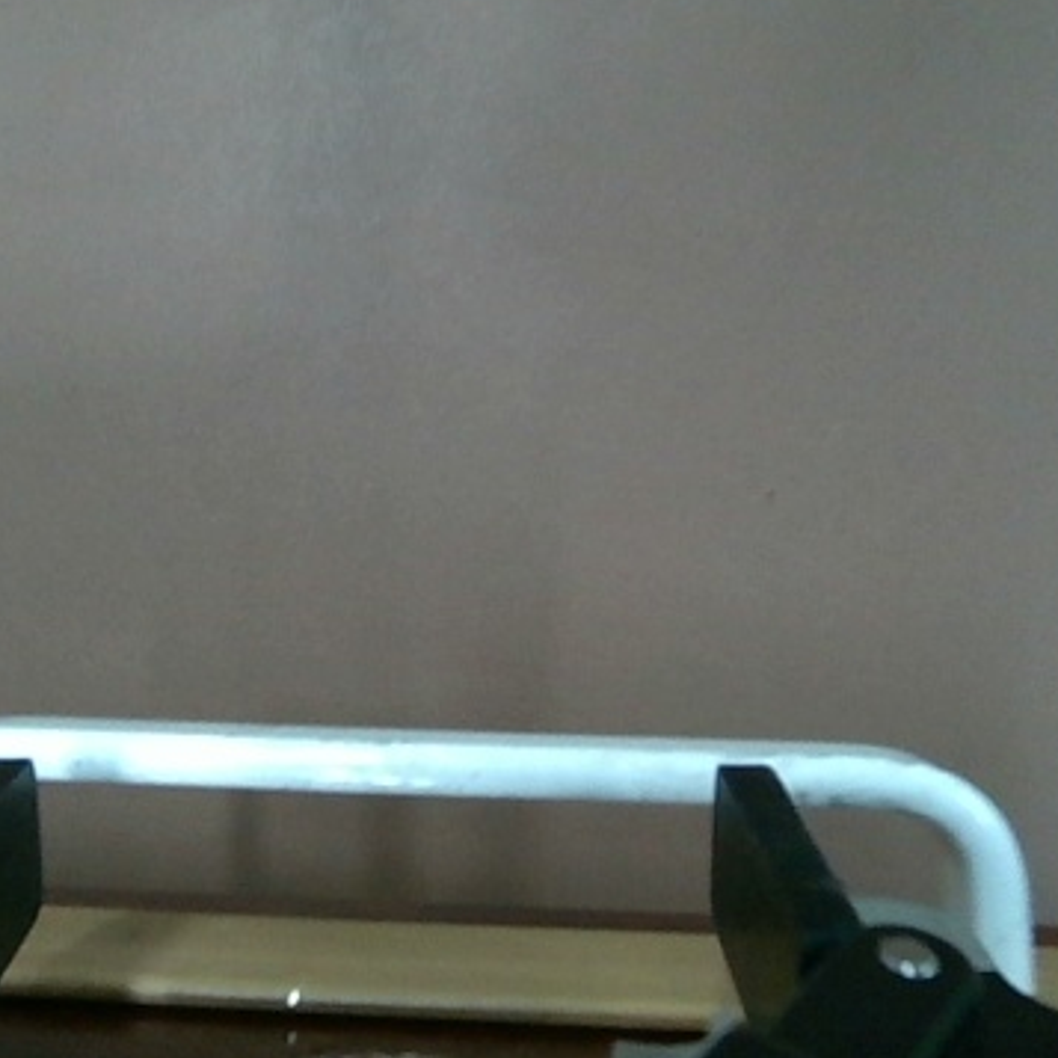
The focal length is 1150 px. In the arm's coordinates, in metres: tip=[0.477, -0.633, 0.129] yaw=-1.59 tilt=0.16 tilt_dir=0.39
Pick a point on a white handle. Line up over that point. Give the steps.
White handle: at (72, 751)
Going straight down, the gripper lands at: (446, 660)
Offset right in the picture: about -0.049 m
Offset up in the picture: about 0.009 m, after correcting for the viewing angle (in raw pixels, the point is below the landing spot)
Picture right, in the arm's axes = (cos(yaw), sin(yaw)) = (cos(-1.59), sin(-1.59)) = (-0.019, -1.000)
Picture up, in the arm's axes = (-sin(yaw), cos(yaw)) = (1.000, -0.019)
Move = offset right * picture right + offset up * picture up = -0.049 * (-0.019, -1.000) + 0.009 * (1.000, -0.019) = (0.010, 0.049) m
New position = tip + move = (0.477, -0.633) + (0.010, 0.049) = (0.487, -0.584) m
Distance to move = sqrt(0.010^2 + 0.049^2) = 0.050 m
Lined up to begin with (within 0.02 m)? 0.050 >= 0.02, so no
